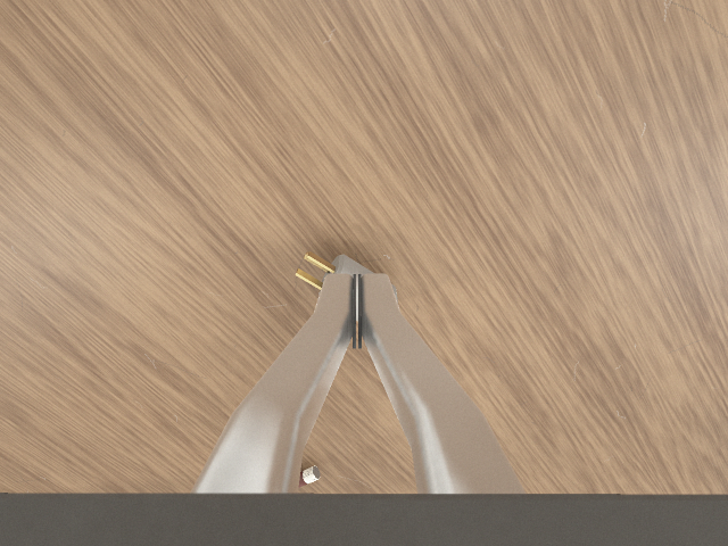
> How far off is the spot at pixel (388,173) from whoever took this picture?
222 mm
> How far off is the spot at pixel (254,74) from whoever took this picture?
201 mm
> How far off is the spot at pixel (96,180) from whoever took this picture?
224 mm
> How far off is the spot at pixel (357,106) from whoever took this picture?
207 mm
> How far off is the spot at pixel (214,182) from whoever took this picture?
225 mm
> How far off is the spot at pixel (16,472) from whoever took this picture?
335 mm
